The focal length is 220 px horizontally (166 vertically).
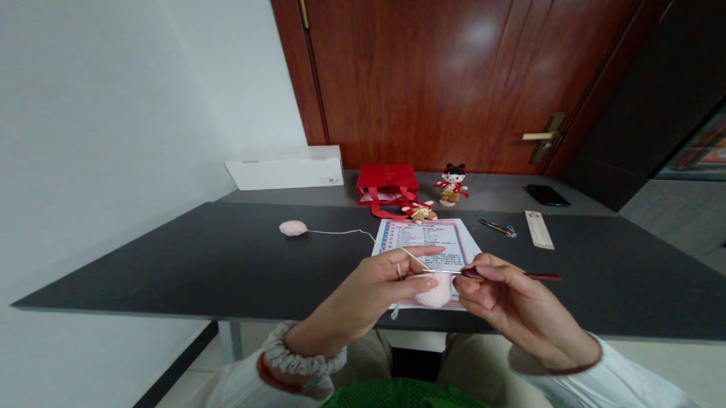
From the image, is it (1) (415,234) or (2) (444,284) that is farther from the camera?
(1) (415,234)

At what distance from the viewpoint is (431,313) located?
0.291m

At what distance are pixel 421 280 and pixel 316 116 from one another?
0.925 meters

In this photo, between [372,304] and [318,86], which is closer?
[372,304]

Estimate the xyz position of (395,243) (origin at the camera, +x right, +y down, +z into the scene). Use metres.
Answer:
(0.073, 0.117, 0.469)

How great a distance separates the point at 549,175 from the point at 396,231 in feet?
2.719

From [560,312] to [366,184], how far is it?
56.0 centimetres

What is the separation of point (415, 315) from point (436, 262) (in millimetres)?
140

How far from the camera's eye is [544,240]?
1.424 feet

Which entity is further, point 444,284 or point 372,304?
point 444,284

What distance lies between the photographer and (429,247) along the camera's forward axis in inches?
8.12

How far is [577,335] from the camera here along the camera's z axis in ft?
0.445

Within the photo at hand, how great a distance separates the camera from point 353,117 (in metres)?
0.884

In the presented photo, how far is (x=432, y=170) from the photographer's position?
38.15 inches

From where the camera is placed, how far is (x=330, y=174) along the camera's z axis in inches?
31.25

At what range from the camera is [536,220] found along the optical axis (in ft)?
1.696

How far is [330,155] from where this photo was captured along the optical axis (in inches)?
32.06

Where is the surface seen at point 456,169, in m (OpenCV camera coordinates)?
(0.258, -0.127, 0.579)

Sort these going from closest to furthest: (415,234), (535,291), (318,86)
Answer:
(535,291), (415,234), (318,86)

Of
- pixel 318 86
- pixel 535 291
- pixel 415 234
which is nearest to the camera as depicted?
pixel 535 291

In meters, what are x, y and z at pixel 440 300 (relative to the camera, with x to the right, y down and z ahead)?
(0.070, 0.116, 0.182)

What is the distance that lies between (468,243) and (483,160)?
0.628 metres

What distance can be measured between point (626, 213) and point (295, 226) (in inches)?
37.21
